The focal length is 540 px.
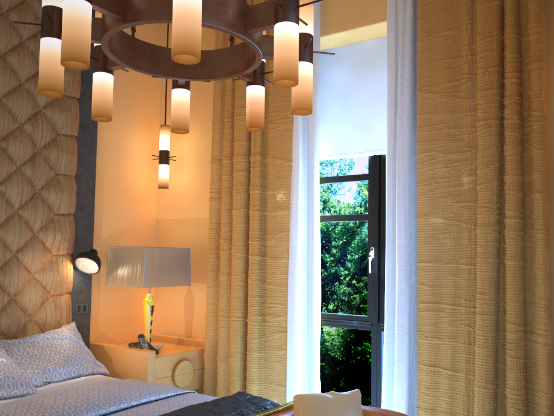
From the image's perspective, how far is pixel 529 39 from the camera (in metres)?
3.03

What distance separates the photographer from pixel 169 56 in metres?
2.39

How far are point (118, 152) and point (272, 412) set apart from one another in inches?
107

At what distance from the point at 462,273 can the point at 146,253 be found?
2.17 metres

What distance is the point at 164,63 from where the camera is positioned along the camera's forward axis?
2.38 m

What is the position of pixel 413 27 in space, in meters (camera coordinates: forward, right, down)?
(3.51, 0.88, -1.17)

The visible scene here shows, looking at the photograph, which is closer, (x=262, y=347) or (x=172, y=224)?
(x=262, y=347)

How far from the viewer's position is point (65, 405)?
2.65 m

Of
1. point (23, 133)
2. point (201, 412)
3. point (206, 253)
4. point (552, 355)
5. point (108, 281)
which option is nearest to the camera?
point (201, 412)

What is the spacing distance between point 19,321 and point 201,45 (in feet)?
8.68

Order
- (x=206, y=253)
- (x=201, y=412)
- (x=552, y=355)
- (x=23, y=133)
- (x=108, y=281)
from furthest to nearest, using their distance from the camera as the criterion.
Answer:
(x=206, y=253)
(x=108, y=281)
(x=23, y=133)
(x=552, y=355)
(x=201, y=412)

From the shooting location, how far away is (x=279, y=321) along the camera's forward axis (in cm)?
383

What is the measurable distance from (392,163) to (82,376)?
2518 millimetres

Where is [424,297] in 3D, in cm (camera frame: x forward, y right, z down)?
(327, 91, 55)

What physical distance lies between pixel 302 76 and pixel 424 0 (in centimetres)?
171

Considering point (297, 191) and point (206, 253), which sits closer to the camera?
point (297, 191)

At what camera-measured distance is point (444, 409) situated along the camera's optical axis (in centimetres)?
314

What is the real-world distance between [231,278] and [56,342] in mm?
1276

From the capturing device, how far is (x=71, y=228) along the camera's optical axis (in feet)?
13.1

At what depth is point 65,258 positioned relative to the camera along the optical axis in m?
3.94

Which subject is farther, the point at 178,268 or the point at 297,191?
the point at 178,268

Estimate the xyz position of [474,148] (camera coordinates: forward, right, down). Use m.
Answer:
(3.18, 1.17, -0.35)

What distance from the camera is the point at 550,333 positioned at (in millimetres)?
2824
